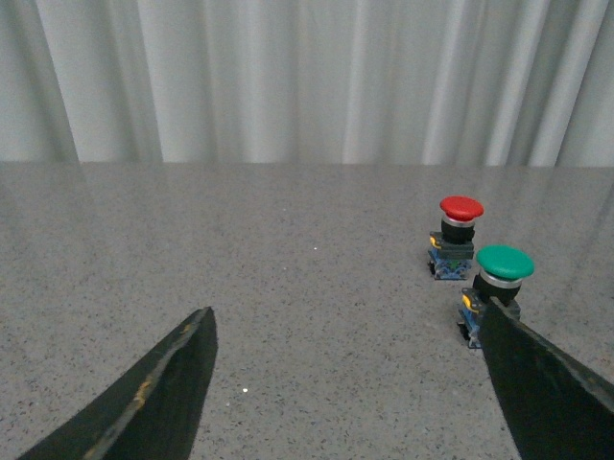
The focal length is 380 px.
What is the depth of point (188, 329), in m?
0.09
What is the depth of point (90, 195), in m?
0.55
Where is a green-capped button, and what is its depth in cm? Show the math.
Pixel: (506, 263)
Edges: (479, 262), (532, 262)
Size in the image = 532 - 479 = 53 px
Physical size: about 3.6 cm
Depth = focal length * physical size / size in the image = 380 * 3.6 / 53 = 25.8 cm
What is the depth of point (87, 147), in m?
0.67
